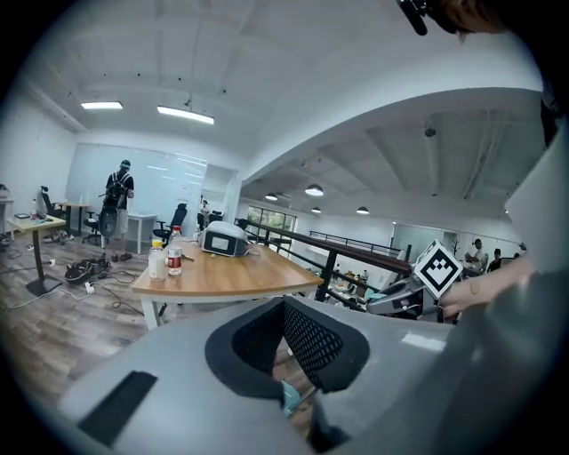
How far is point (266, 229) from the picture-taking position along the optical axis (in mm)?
2217

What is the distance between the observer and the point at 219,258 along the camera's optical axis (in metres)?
0.901

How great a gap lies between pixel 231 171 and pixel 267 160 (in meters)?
2.178

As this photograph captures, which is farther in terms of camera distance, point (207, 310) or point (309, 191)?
point (309, 191)

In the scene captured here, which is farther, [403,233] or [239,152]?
[403,233]

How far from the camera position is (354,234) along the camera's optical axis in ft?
21.959

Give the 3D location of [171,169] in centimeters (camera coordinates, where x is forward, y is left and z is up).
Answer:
(273.7, 294.7, 157.4)

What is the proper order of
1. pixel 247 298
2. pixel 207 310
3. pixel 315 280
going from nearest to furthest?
pixel 247 298, pixel 315 280, pixel 207 310

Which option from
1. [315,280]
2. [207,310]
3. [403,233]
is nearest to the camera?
[315,280]

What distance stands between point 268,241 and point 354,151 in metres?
3.626

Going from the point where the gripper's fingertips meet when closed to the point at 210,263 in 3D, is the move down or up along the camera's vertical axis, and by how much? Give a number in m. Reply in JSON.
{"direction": "down", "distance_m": 0.160}

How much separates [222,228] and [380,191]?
6774 millimetres

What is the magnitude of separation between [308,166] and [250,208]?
3533 mm

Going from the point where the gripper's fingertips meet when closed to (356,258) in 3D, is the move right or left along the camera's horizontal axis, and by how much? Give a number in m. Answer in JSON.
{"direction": "right", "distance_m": 0.522}

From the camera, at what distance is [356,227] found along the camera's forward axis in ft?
21.710

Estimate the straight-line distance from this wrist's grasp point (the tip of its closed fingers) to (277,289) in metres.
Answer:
0.616

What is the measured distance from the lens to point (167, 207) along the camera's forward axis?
2.790m

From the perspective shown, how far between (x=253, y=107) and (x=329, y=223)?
6994 mm

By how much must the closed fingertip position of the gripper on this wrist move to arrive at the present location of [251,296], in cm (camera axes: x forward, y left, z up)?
(49.6, 16.8, -27.3)

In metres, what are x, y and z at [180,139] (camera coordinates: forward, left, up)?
(2.695, 2.803, 2.417)

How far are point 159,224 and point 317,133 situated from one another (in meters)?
3.808

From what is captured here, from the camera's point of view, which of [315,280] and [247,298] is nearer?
[247,298]

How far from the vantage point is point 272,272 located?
0.848 metres

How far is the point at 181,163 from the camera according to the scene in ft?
9.407

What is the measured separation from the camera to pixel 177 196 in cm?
291.2

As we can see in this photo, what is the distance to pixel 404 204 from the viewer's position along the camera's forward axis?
182.33 inches

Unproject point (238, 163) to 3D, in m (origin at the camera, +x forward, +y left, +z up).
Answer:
(3.648, 1.342, 1.941)
